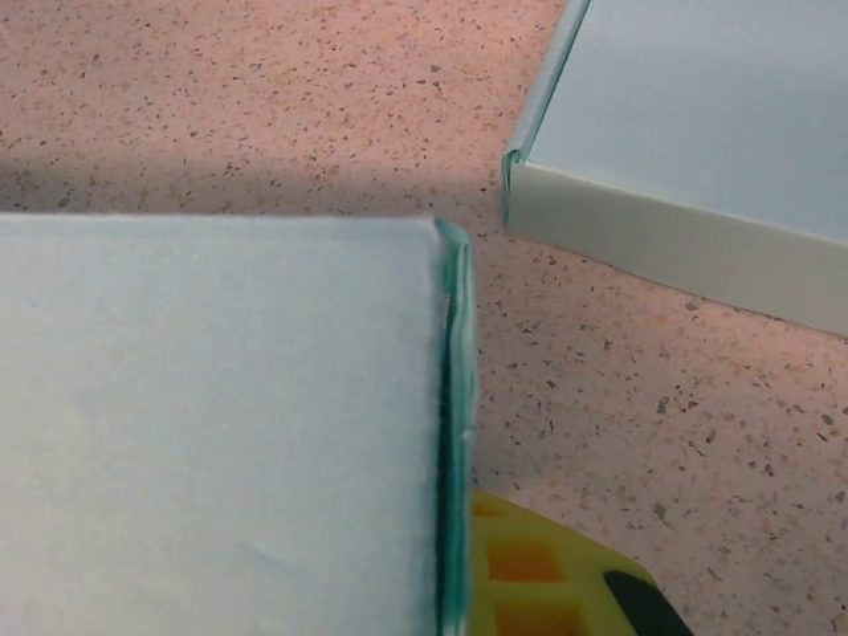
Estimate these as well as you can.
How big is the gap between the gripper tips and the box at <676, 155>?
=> 121 mm
